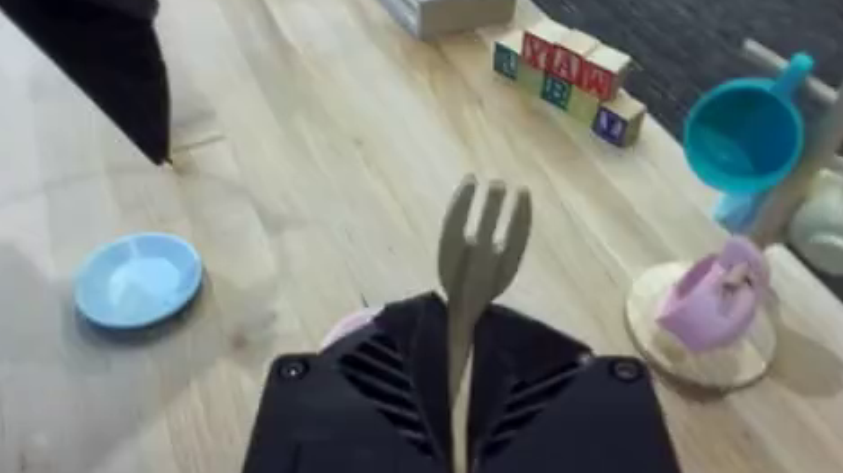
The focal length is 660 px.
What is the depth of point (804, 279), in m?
0.483
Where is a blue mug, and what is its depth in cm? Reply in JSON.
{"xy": [741, 126], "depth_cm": 34.6}
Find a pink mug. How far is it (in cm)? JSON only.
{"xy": [707, 297], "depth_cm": 35.8}
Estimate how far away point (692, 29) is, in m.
2.378
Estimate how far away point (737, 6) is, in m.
2.509
